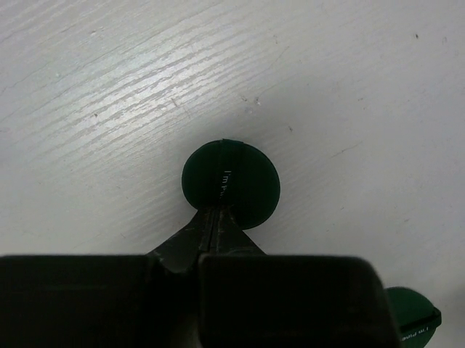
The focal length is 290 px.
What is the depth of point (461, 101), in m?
0.157
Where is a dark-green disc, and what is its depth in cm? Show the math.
Location: (232, 180)
Edges: (186, 160), (278, 201)
Size in pixels = √((278 - 186)² + (201 - 160)²) = 101 px
Actual size ≈ 5.0 cm
Depth = focal length · actual size / size in pixels = 290 · 5.0 / 101 = 14.4 cm
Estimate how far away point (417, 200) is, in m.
0.166
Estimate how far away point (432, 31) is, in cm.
14.8
